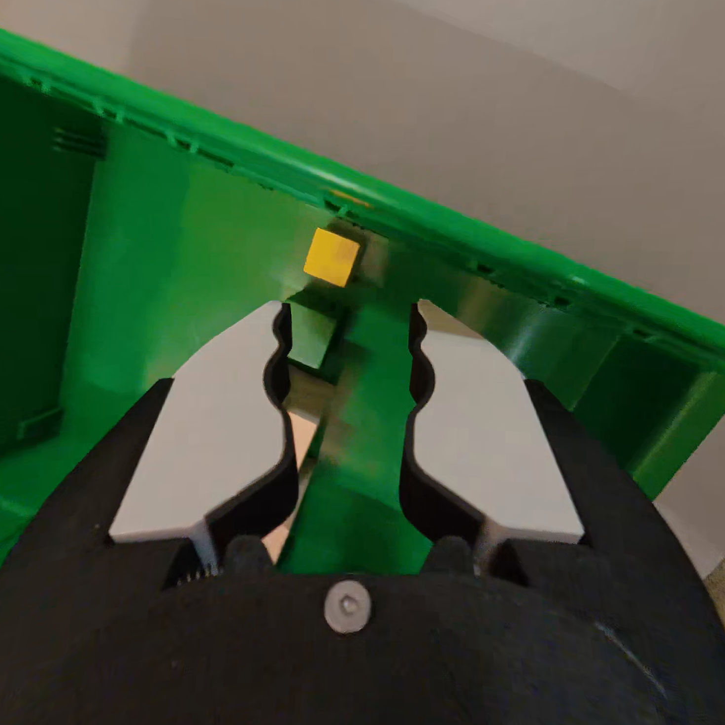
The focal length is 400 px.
| estimated 3D distance, the point at <342, 96> to the point at <310, 26> | 30 millimeters |
| how much farther the point at <46, 384> is than the point at <310, 26> | 63 millimeters |
| the point at <342, 96> distance from lens | 164 millimeters |
| the point at <666, 413> camera range | 148 millimeters |
| Distance (the point at <666, 413>, the point at <665, 142>) | 109 millimeters |
| 3D distance between the point at <148, 301> and the point at <289, 95> | 124 millimeters |
| estimated depth of the point at <148, 301> | 206 millimeters |
